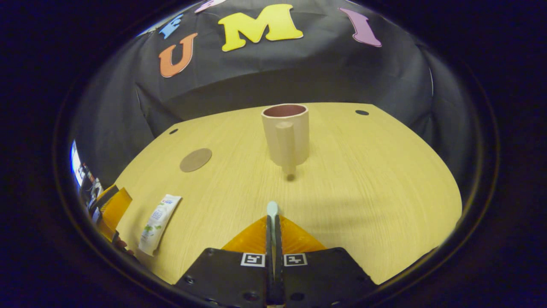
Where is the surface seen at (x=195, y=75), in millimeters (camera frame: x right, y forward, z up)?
(-380, 454, 449)

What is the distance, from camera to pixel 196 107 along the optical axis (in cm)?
57.5

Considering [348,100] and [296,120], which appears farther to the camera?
[348,100]

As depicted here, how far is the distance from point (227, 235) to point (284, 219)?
3.35 inches

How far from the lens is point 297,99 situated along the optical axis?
53.0 cm

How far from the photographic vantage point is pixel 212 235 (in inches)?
5.76

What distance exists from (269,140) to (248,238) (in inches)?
6.77

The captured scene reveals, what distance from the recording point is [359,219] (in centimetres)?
13.9

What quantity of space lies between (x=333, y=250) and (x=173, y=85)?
0.88 m

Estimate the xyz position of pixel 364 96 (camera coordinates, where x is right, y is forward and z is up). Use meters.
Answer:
(0.406, 0.462, 0.317)

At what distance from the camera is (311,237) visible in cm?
9.5

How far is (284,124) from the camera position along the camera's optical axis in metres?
0.16

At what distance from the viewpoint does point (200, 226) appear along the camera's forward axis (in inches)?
6.24

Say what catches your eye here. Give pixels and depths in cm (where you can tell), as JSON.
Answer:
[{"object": "wooden desk", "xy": [384, 171], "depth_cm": 19.2}, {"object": "toothpaste", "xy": [159, 223]}, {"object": "beige cup", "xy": [286, 134], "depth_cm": 15.7}, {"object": "pale toothbrush", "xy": [272, 208], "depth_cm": 16.1}]

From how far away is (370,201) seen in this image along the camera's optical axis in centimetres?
15.5

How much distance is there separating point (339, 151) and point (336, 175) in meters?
0.07

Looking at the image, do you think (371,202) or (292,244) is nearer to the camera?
(292,244)

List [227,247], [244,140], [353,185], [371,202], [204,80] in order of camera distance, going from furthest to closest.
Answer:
1. [204,80]
2. [244,140]
3. [353,185]
4. [371,202]
5. [227,247]
